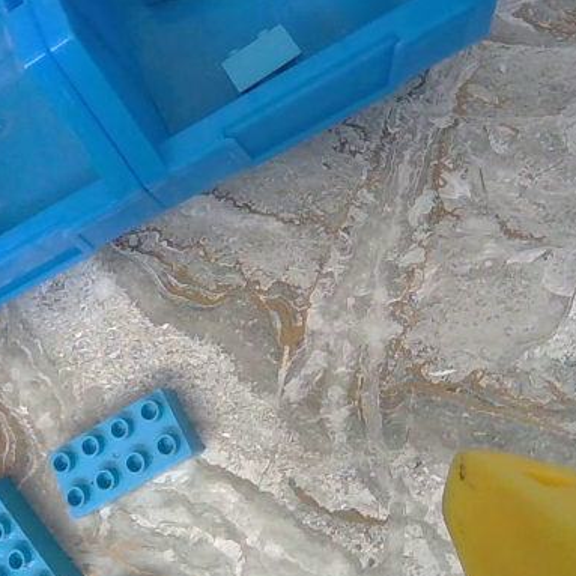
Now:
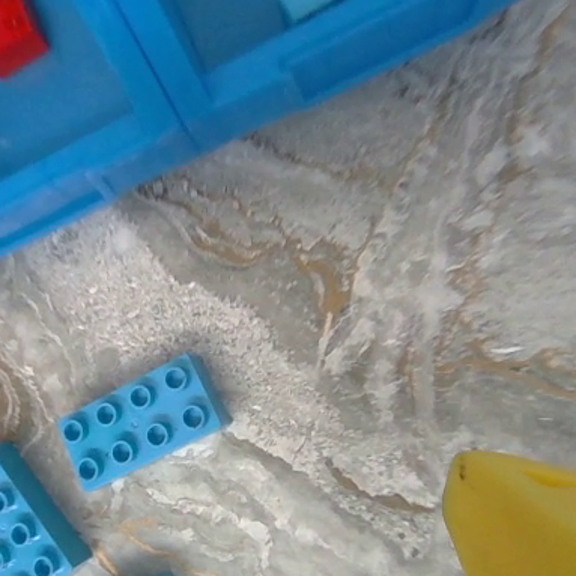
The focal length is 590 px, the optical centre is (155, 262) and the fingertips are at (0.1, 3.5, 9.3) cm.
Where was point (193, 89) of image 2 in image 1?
[149, 157]
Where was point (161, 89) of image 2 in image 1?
[122, 159]
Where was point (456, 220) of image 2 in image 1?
[393, 258]
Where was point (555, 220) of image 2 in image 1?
[478, 254]
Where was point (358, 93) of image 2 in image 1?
[304, 148]
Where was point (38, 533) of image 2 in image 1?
[33, 558]
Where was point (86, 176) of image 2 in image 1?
[64, 235]
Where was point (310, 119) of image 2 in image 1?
[263, 173]
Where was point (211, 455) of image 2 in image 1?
[187, 481]
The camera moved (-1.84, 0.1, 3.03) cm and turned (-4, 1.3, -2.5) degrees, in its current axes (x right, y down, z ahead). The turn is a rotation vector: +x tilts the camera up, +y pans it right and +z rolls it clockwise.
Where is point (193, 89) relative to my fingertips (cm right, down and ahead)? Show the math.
Match in image 1: (149, 157)
Lens distortion: small
With the camera's turn undone = (149, 157) rotated by (4, -1.3, 2.5) degrees = (141, 113)
Parallax in x = 141 - 193 = -52 px
Pixels from centre = 141 - 155 = -14 px
Depth = (focal length × move right - pixels from centre × move ahead) / parallax = (590 × (-1.84) - (-14) × 3.03) / (-52) = (-1085.6 - (-42.42)) / (-52) = -1043.18 / (-52) = 20.1 cm
Right of the camera = (x - centre x) × depth / focal length = (193 - 155) × 20.1 / 590 = 1.3 cm
Down from the camera = (y - centre y) × depth / focal length = (89 - 262) × 20.1 / 590 = -5.9 cm
From the fingertips = (right, down, depth) - fingertips = (1.3, -5.9, 20.1) - (0.1, 3.5, 9.3) = (1.2, -9.4, 10.8) cm
Is that point where the fingertips would close? no
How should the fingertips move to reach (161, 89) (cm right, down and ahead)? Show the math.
Match in image 1: (122, 159)
Lens distortion: small
With the camera's turn undone = (122, 159) rotated by (4, -1.3, 2.5) degrees = (113, 114)
Parallax in x = 113 - 161 = -48 px
Pixels from centre = 113 - 155 = -42 px
Depth = (focal length × move right - pixels from centre × move ahead) / parallax = (590 × (-1.84) - (-42) × 3.03) / (-48) = (-1085.6 - (-127.26)) / (-48) = -958.34 / (-48) = 20.0 cm
Right of the camera = (x - centre x) × depth / focal length = (161 - 155) × 20.0 / 590 = 0.2 cm
Down from the camera = (y - centre y) × depth / focal length = (89 - 262) × 20.0 / 590 = -5.9 cm
From the fingertips = (right, down, depth) - fingertips = (0.2, -5.9, 20.0) - (0.1, 3.5, 9.3) = (0.1, -9.4, 10.7) cm
Is that point where the fingertips would close? no
